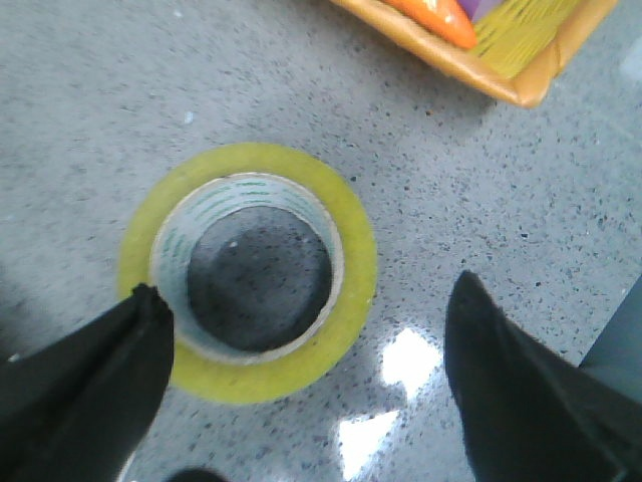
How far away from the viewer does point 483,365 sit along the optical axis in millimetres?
94

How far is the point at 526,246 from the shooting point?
0.860ft

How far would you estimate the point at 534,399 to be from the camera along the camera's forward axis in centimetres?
7.8

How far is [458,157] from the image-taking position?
0.901 ft

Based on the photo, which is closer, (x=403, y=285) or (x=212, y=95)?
(x=403, y=285)

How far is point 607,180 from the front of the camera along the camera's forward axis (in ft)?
0.892

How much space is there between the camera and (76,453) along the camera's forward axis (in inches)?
2.84

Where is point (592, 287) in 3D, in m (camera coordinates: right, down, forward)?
(0.140, 0.036, 0.257)

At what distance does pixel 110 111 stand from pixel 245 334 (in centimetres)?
14.7

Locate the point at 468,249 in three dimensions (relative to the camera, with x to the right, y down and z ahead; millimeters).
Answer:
(78, 16, 262)

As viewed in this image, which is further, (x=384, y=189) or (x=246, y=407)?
(x=384, y=189)

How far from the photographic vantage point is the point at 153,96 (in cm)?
28.3

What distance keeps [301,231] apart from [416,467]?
0.419 ft

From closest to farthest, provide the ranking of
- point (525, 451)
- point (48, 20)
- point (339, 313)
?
point (525, 451)
point (339, 313)
point (48, 20)

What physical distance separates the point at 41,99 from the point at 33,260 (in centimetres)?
9.3

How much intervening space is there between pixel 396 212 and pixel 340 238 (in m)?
0.063

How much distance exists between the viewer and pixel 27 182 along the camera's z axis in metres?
0.270

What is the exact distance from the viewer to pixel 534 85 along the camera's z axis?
0.208 metres

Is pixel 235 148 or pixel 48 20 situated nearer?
pixel 235 148

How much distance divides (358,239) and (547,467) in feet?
0.476

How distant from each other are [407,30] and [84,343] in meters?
0.188

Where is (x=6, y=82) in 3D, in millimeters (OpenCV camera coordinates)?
(-181, -78, 285)

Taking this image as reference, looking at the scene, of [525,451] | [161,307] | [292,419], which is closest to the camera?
[525,451]
